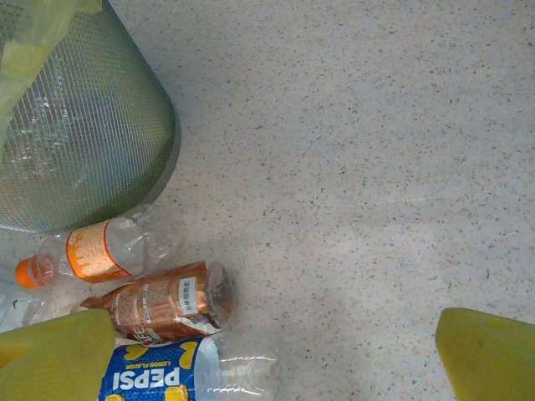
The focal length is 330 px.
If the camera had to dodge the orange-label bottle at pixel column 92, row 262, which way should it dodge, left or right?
right
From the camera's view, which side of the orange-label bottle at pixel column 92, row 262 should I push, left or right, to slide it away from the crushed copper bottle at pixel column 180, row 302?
right
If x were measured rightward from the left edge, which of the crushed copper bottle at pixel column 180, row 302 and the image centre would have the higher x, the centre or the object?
the centre
